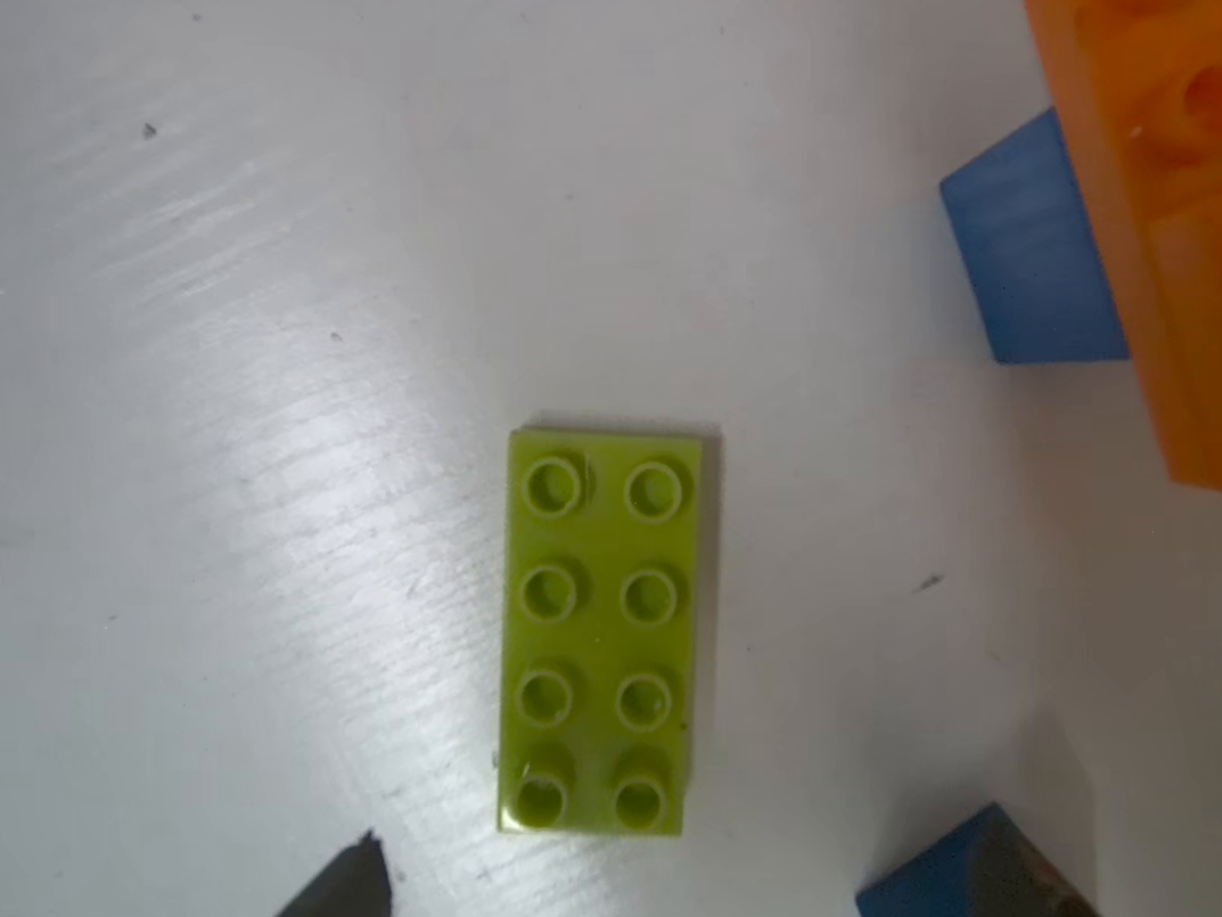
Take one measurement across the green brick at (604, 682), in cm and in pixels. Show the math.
Actual span ≈ 6.3 cm
Opposite edges: (599, 835), (615, 424)
Span in the image = sqrt((615 - 599)^2 + (835 - 424)^2) = 411 px
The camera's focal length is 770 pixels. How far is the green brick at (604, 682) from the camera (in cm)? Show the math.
Distance = focal length * actual span / span in the image = 770 * 6.3 / 411 = 11.8 cm
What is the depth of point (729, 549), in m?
0.140
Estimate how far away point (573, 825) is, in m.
0.126
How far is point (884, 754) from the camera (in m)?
0.145
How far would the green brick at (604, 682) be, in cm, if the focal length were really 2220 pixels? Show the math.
Distance = focal length * actual span / span in the image = 2220 * 6.3 / 411 = 34.0 cm
